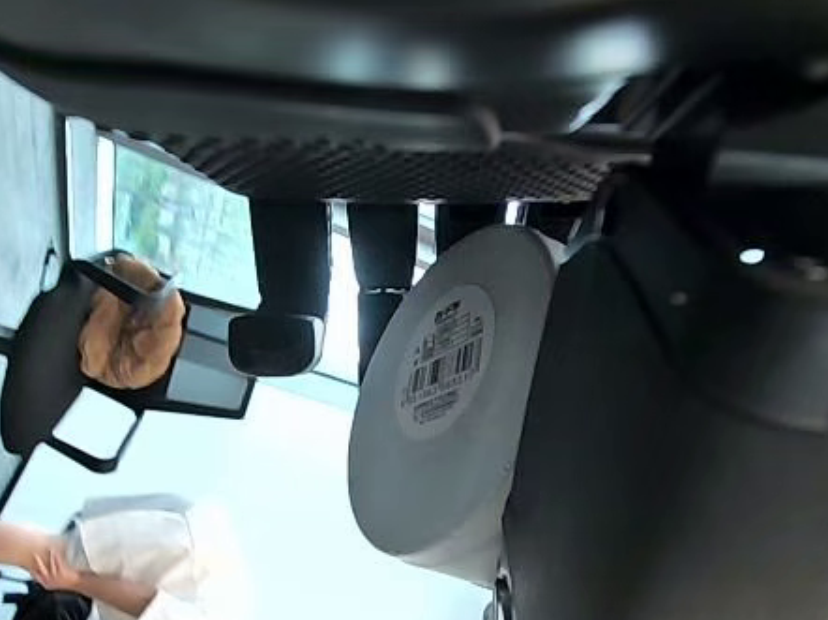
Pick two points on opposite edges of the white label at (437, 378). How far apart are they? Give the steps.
Real size ≈ 2.9 cm
Opposite edges: (412, 438), (478, 287)
Apparent size = √((478 − 412)² + (438 − 287)²) = 165 px
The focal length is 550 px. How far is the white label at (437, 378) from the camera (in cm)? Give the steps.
Depth = focal length × real size ÷ apparent size = 550 × 2.9 ÷ 165 = 9.7 cm
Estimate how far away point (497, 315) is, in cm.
9.0
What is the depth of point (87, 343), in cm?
137.2
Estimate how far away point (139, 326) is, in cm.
139.7
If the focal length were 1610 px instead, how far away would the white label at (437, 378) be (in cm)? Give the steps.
Depth = focal length × real size ÷ apparent size = 1610 × 2.9 ÷ 165 = 28.3 cm
